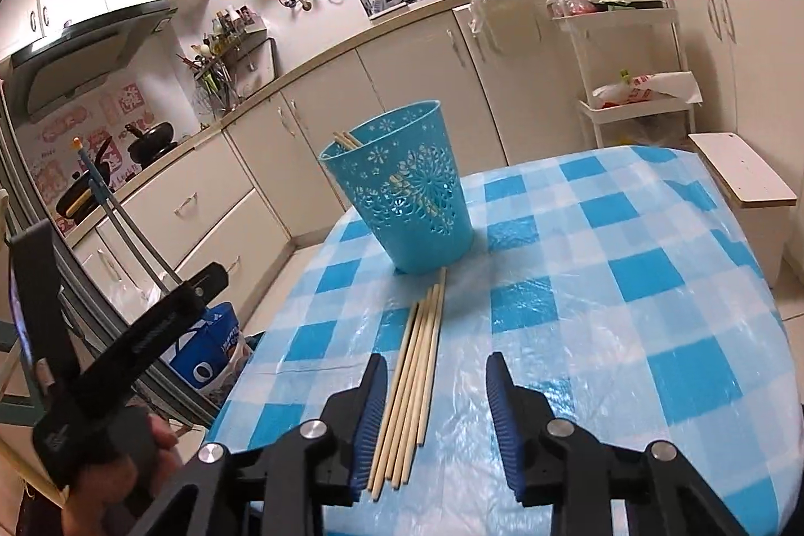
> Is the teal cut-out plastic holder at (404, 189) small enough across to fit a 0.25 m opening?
Yep.
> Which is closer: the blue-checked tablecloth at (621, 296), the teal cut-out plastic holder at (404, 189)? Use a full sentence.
Between the blue-checked tablecloth at (621, 296) and the teal cut-out plastic holder at (404, 189), the one that comes first in depth is the blue-checked tablecloth.
